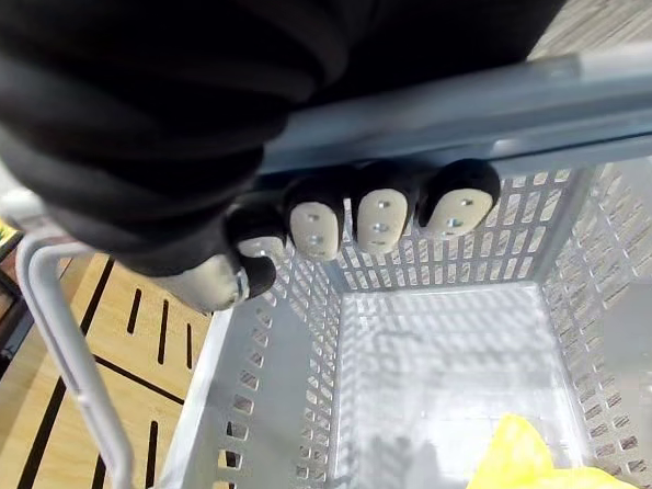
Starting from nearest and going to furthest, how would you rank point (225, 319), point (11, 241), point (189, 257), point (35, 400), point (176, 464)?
point (189, 257), point (176, 464), point (225, 319), point (35, 400), point (11, 241)

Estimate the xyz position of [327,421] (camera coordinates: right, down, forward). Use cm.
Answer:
(0.1, 16.6, 30.3)

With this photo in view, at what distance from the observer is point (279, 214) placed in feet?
0.296

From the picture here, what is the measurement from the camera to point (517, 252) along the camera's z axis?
31.2 centimetres

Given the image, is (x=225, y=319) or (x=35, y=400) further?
(x=35, y=400)

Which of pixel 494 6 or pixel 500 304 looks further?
pixel 500 304

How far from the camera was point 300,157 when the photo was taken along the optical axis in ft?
0.282

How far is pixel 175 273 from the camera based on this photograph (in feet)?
0.253

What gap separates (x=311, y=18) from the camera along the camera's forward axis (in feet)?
0.159

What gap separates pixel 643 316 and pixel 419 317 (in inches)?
7.63

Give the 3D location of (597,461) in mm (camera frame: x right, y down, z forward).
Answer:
(196, 156, 234)

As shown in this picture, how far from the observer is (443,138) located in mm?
81

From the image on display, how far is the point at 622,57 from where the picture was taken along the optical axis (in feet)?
0.237

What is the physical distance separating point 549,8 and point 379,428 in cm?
32.2

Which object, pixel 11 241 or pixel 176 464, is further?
pixel 11 241

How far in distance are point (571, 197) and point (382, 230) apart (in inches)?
8.99

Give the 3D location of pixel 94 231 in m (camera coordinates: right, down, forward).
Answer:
(-0.044, -0.002, 0.062)

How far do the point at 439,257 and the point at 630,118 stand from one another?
0.862ft

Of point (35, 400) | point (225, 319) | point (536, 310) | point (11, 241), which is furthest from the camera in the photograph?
point (11, 241)

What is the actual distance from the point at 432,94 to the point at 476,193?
25 millimetres

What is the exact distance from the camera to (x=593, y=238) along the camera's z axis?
239 millimetres

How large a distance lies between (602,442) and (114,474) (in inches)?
11.98

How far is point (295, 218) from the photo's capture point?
0.086m
